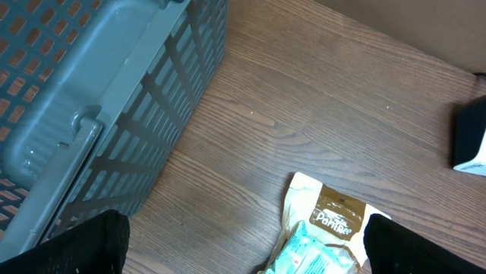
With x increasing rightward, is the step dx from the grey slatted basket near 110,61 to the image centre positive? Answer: Yes
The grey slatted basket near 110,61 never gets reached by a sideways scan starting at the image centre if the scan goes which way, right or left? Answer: Right
